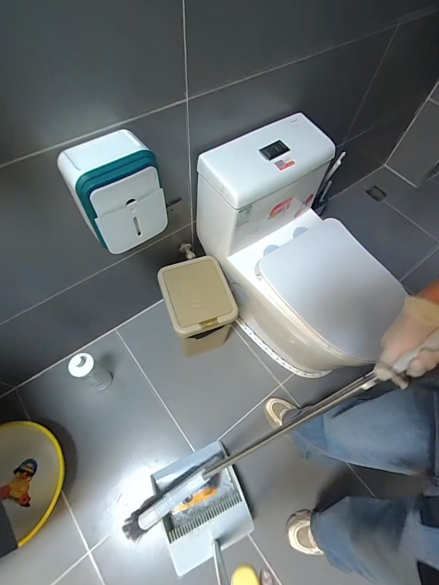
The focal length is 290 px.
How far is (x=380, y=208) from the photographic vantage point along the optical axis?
1.823m

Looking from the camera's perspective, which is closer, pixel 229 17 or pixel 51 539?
pixel 229 17

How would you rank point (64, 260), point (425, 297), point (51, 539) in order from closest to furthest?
point (425, 297) < point (64, 260) < point (51, 539)

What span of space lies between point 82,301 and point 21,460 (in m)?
0.557

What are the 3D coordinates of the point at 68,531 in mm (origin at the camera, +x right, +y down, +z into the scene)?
(-472, 749, 905)

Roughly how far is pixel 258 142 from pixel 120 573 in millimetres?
1338

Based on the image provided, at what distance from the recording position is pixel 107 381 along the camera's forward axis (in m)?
1.046

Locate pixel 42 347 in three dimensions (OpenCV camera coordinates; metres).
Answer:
(-0.666, 0.208, 1.088)

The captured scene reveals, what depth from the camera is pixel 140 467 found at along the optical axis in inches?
38.46

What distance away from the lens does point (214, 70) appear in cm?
91.6

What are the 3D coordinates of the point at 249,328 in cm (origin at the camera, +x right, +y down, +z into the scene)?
(13.1, 15.4, 124.1)

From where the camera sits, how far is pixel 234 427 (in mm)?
1061

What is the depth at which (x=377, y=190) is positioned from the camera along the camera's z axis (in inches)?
67.64

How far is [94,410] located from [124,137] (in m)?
0.893

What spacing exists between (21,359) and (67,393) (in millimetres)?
211

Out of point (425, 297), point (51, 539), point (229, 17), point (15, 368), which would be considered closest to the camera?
point (425, 297)

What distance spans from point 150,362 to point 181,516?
0.525 m

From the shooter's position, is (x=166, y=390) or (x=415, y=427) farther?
(x=166, y=390)

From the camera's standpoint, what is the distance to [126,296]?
1.161 m

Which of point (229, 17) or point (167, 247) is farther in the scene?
point (167, 247)

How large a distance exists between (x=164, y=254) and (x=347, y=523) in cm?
93.8

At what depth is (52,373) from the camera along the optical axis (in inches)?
43.24

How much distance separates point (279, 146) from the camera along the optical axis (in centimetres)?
82.7
